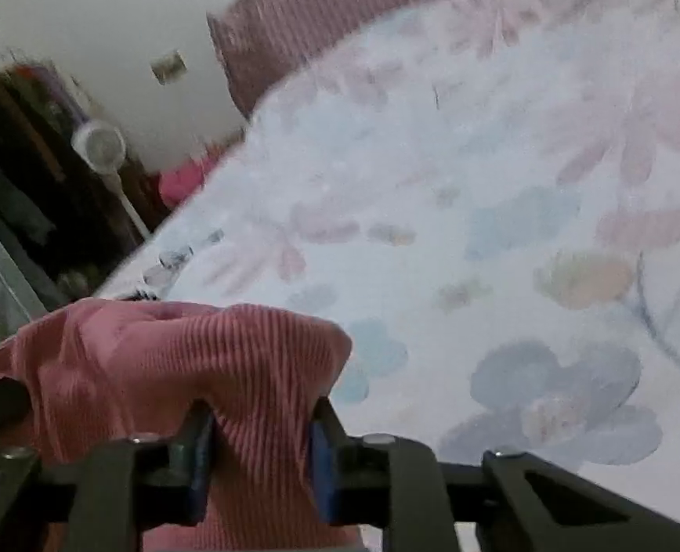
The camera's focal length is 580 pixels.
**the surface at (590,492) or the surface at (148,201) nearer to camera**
surface at (590,492)

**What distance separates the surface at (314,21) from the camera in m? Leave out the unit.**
1.85

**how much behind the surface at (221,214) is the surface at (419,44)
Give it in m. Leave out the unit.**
0.22

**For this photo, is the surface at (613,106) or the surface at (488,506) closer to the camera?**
surface at (488,506)

